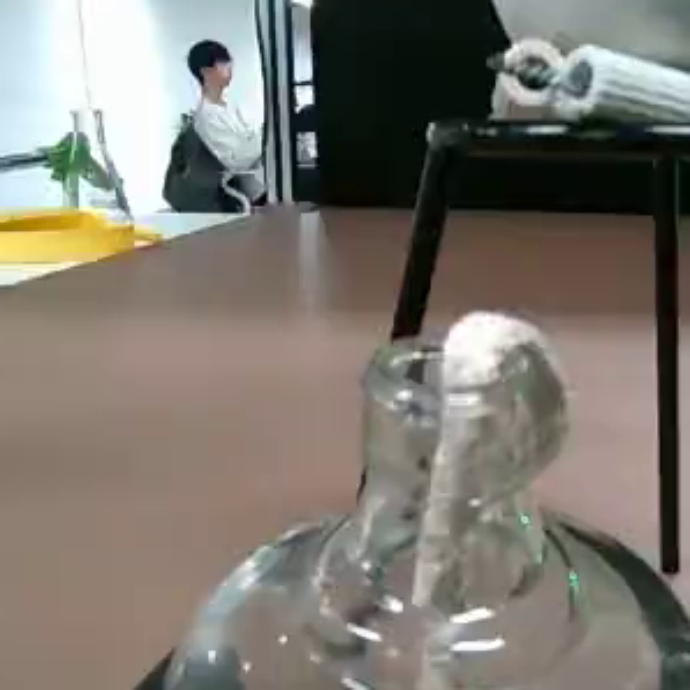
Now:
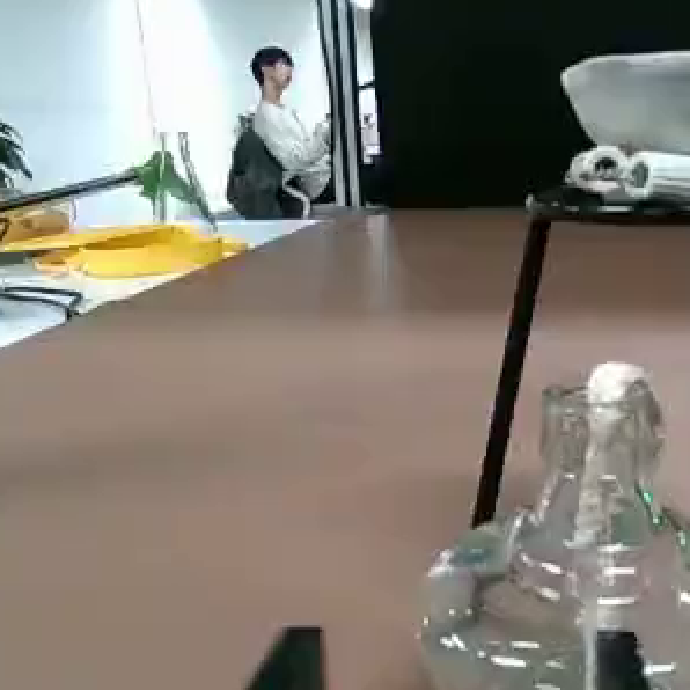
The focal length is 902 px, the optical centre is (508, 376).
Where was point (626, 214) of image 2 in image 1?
[561, 139]
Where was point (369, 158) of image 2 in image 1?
[308, 159]
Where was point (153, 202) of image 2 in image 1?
[65, 188]
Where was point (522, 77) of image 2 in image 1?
[467, 76]
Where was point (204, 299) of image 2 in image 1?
[101, 289]
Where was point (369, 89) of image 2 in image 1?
[307, 86]
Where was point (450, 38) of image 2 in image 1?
[393, 31]
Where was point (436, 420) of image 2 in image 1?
[339, 429]
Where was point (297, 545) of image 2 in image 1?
[138, 582]
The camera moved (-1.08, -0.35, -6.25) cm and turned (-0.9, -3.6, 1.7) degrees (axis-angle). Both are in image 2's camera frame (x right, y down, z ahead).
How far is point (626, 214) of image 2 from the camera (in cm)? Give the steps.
Match in image 1: (561, 139)
Lens distortion: small
Without the rotation = (561, 139) rotated by (0.9, 3.6, -1.7) degrees = (611, 120)
Parallax in y = 120 − 214 = -94 px
Pixels from centre = 120 − 376 = -256 px
Depth = (focal length × move down − pixels from centre × move ahead) / parallax = (902 × (-0.35) − (-256) × (-6.25)) / (-94) = (-315.7 − 1600) / (-94) = -1915.7 / (-94) = 20.4 cm
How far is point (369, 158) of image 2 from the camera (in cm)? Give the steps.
Match in image 1: (308, 159)
Lens distortion: small
Without the rotation = (308, 159) rotated by (0.9, 3.6, -1.7) degrees = (360, 152)
Parallax in x = 360 − 369 = -9 px, too small to triangulate
Estimated depth ≈ 141.3 cm
